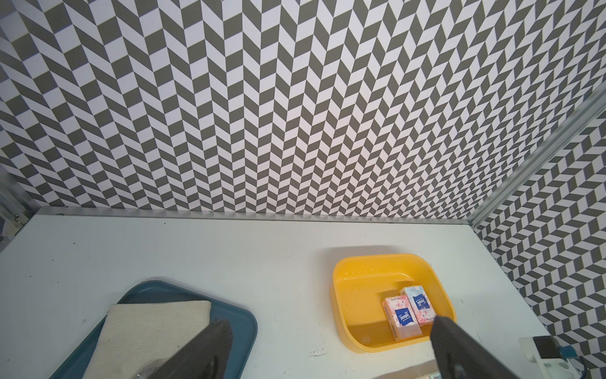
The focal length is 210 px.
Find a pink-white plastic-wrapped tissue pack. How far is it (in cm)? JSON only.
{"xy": [396, 305], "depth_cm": 43.3}
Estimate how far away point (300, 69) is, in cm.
33.6
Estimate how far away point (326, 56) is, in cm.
33.2
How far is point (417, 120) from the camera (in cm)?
44.9
